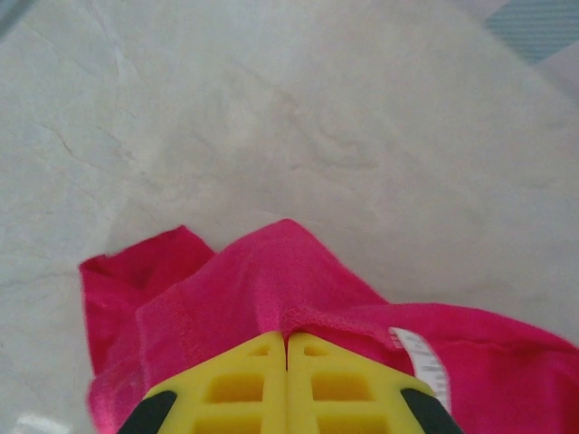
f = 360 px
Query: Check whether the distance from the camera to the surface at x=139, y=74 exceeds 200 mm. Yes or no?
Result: Yes
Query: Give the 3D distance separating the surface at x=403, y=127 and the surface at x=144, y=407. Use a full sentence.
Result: From the surface at x=403, y=127 to the surface at x=144, y=407 it is 37.1 cm.
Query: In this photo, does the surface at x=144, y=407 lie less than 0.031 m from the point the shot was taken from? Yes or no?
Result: No
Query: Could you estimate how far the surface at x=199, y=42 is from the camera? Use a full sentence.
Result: In camera coordinates, the surface at x=199, y=42 has a depth of 32.4 cm.
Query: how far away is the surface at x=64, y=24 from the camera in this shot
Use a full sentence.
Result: In this image, the depth of the surface at x=64, y=24 is roughly 29.4 cm.
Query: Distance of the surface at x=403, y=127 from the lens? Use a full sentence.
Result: Along the camera's viewing axis, the surface at x=403, y=127 is 37.3 cm out.
